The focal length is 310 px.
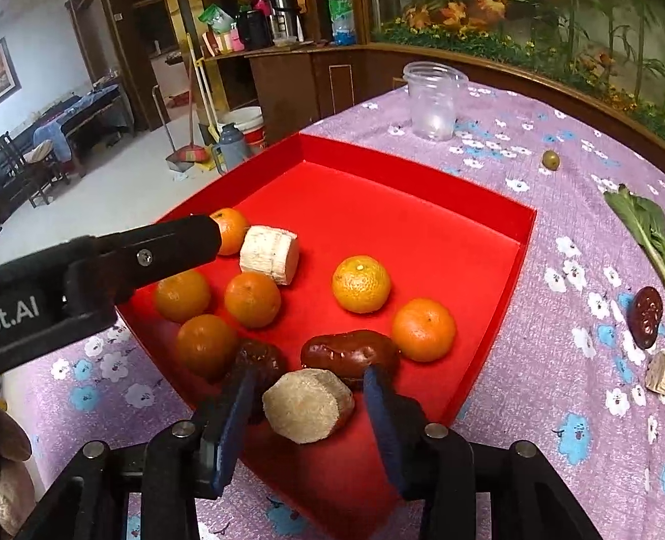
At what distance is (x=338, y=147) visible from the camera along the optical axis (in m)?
0.278

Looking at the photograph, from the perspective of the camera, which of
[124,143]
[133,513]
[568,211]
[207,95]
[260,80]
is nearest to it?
[133,513]

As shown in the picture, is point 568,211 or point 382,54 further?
point 382,54

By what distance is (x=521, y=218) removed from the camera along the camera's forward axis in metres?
0.201

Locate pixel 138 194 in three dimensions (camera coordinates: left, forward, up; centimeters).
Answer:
(135.3, 184.9, 55.5)

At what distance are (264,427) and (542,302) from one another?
0.628 ft

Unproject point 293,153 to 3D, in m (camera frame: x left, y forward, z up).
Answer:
(0.038, 0.299, 0.119)

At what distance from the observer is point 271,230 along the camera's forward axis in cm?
19.1

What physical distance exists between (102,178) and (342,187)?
9.673ft

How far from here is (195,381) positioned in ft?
0.510

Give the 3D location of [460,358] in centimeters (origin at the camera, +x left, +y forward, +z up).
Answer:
(-7.2, 15.8, -4.8)

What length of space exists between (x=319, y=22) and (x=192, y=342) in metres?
1.572

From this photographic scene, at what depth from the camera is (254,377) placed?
10.8cm

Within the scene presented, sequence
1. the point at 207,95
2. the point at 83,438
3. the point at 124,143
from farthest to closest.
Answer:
the point at 124,143
the point at 207,95
the point at 83,438

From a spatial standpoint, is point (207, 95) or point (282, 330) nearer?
point (282, 330)

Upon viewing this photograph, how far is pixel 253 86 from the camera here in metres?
1.843

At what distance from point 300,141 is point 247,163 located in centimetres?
6.6

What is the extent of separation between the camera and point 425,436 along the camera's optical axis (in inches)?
2.85

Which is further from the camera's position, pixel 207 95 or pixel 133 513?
pixel 207 95

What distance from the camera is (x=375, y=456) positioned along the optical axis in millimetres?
127

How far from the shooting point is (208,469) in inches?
2.40

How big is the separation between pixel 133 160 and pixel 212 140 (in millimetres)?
1027

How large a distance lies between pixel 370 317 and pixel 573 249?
192 millimetres
